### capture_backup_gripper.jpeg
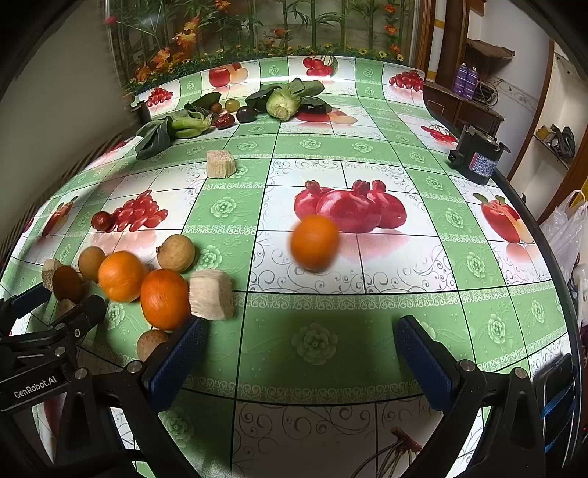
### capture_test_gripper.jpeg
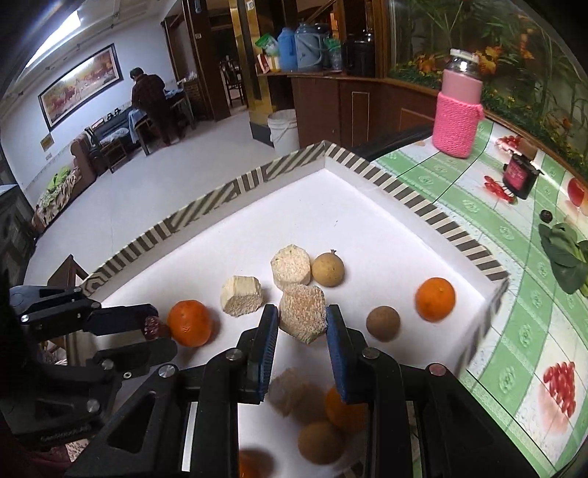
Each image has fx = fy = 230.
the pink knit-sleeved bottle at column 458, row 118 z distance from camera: 23.4 centimetres
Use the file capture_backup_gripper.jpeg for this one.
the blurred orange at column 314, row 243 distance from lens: 11.3 centimetres
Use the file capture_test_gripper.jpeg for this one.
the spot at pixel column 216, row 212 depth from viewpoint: 19.8 centimetres
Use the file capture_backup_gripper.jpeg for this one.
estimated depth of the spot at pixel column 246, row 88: 36.5 centimetres
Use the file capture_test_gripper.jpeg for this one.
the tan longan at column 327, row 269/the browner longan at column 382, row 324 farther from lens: The tan longan
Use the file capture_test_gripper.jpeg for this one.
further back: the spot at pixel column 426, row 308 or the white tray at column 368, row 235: The white tray at column 368, row 235
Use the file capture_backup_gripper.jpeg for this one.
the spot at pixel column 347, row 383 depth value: 9.5 centimetres
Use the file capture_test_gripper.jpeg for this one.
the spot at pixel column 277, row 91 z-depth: 156.0 centimetres
